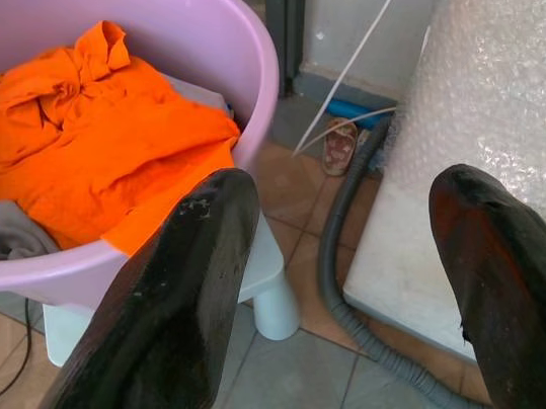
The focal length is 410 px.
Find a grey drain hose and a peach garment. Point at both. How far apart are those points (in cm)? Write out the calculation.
Grey drain hose: at (379, 352), depth ≈ 76.4 cm
Peach garment: at (99, 148), depth ≈ 33.3 cm
Gap across the image ≈ 46.9 cm
Depth gap = 76.4 - 33.3 = 43.1 cm
Total distance = √(gap across the image² + depth gap²) = √(46.9² + 43.1²) = 63.7 cm
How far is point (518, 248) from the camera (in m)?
0.066
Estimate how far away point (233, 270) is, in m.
0.082
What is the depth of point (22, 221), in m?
0.315
